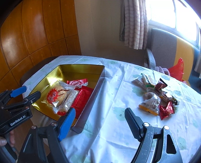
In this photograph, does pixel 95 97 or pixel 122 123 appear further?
pixel 95 97

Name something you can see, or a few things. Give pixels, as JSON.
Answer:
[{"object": "red bag", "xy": [177, 70]}]

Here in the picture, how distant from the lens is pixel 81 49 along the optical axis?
168.7 cm

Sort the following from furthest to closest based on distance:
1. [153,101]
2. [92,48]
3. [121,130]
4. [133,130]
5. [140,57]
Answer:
[92,48] → [140,57] → [153,101] → [121,130] → [133,130]

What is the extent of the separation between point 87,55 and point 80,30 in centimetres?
65.3

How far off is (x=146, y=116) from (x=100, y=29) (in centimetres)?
154.2

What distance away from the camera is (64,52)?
134.5 cm

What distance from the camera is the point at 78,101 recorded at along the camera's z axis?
9.30 inches

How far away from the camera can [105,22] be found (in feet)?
3.335

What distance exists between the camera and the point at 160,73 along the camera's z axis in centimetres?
36.3

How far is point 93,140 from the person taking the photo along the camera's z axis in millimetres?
157

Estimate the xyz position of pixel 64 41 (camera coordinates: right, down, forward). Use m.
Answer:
(-0.710, -0.911, 1.214)

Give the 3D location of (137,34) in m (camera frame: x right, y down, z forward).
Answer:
(0.473, -0.671, 0.720)

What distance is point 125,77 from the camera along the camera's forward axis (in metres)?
0.348

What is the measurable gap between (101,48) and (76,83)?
4.515 feet

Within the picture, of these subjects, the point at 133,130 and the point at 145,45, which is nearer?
the point at 133,130

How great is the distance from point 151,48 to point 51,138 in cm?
116.1

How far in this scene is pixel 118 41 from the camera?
1.172 m
